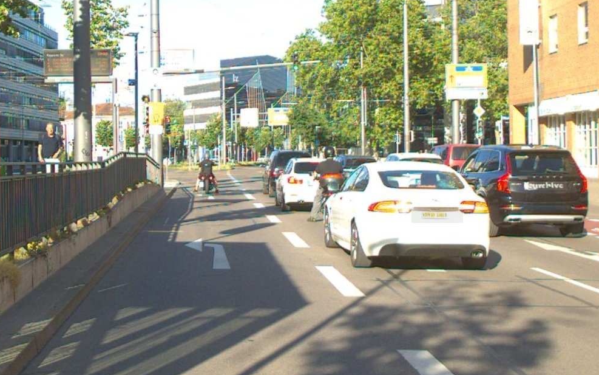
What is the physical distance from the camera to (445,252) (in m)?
13.1

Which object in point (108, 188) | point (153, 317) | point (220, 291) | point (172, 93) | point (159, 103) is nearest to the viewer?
point (153, 317)

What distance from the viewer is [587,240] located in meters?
19.2

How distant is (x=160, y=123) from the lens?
39613 millimetres

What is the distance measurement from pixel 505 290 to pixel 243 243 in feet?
21.6

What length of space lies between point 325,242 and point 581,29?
1277 inches

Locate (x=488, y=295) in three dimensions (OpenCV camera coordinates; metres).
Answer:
(2.14, 1.16, 11.41)

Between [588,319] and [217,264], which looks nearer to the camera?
[588,319]

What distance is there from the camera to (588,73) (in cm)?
4577

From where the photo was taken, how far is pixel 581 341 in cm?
866

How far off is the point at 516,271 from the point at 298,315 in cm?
507

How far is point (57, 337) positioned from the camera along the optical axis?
26.8ft

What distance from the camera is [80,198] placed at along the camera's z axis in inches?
584

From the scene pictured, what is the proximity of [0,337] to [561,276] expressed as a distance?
27.0 ft

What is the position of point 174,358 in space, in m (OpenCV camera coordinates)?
(-0.96, 1.25, 7.48)

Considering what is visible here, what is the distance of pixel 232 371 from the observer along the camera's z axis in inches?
276

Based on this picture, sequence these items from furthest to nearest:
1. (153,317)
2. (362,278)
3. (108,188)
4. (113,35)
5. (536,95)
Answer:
(536,95) > (113,35) > (108,188) > (362,278) > (153,317)

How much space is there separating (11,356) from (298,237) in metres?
12.0

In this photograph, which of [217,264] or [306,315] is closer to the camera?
[306,315]

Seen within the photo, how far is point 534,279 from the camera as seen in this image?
42.8ft

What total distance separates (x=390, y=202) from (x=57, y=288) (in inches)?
187

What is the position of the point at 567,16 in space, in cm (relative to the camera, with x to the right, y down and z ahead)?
(1283, -785, 4813)

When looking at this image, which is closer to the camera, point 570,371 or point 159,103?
point 570,371
